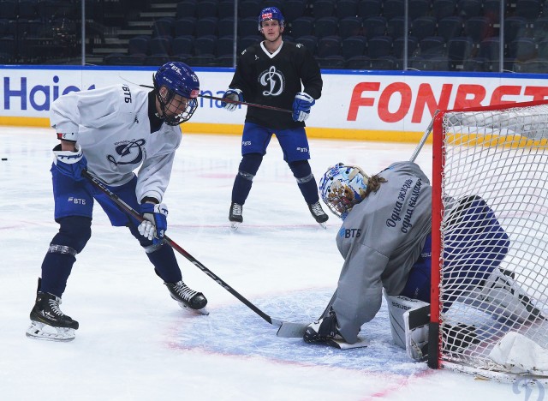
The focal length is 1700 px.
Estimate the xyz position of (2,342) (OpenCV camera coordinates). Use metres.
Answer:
(-0.81, 0.42, 5.04)

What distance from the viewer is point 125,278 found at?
6738mm

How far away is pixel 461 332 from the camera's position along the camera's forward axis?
4.77 m

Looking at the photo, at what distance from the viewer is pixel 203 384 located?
4387mm

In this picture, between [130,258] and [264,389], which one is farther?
[130,258]

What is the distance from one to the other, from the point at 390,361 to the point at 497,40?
42.5 ft

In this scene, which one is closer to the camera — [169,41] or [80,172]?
[80,172]

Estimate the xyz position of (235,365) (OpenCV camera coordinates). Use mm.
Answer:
(-105, 456, 4699)

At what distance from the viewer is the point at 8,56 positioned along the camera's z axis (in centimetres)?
2116

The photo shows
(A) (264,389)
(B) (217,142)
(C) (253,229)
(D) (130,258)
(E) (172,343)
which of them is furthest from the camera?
(B) (217,142)

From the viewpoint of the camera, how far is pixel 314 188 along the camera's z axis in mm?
9422

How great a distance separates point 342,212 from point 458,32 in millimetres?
13174

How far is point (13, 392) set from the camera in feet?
13.8

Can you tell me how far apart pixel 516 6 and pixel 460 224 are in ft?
42.0

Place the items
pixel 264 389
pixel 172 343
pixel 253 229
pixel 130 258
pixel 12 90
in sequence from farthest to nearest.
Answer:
pixel 12 90
pixel 253 229
pixel 130 258
pixel 172 343
pixel 264 389

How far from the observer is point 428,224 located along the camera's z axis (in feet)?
16.3

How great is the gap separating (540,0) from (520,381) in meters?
13.5

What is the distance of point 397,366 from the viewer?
4691 mm

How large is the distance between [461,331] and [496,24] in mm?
12965

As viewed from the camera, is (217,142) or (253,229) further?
(217,142)

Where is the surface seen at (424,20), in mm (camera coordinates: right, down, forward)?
(1609, -1921, 18203)

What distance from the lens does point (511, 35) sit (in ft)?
56.7

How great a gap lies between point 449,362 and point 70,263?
121 centimetres
